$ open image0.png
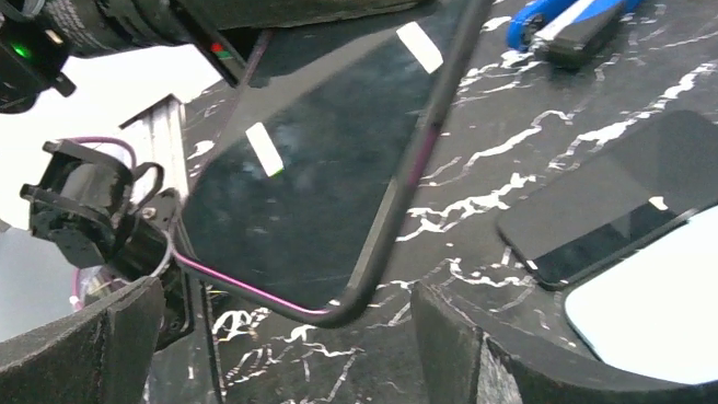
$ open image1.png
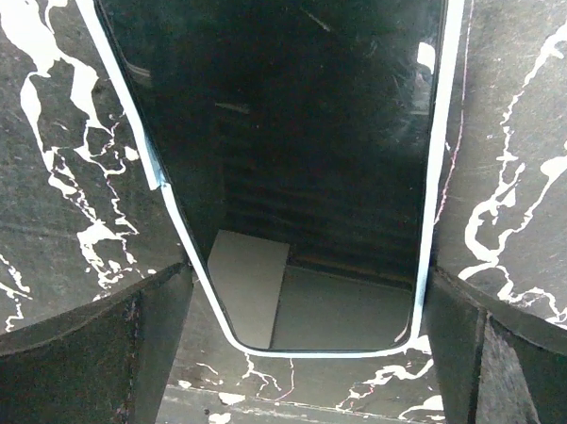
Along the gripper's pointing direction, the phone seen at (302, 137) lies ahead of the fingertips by 9 mm.
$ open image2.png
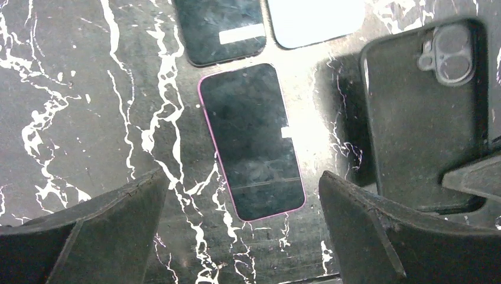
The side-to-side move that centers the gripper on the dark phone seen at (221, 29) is 18 mm to the left.
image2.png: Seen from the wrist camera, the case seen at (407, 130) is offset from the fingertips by 128 mm to the right.
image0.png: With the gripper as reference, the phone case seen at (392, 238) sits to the right.
